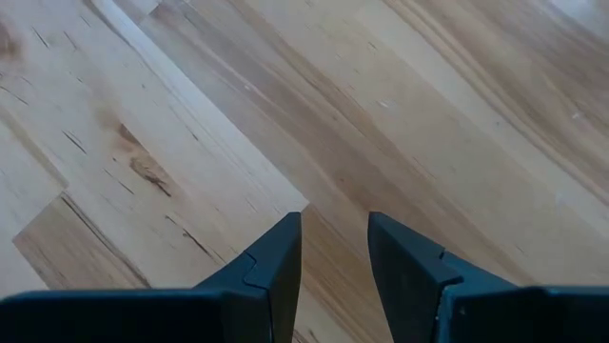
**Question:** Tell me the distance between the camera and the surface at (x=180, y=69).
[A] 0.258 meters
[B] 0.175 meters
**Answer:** B

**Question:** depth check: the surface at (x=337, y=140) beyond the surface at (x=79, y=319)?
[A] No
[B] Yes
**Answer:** B

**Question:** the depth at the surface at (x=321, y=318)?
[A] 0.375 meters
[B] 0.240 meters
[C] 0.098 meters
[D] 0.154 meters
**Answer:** D

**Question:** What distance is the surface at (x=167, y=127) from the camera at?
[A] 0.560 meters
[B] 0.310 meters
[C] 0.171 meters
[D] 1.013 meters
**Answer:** C

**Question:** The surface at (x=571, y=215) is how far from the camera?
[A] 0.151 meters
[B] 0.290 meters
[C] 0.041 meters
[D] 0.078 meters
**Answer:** A

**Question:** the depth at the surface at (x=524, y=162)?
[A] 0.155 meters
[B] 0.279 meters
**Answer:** A

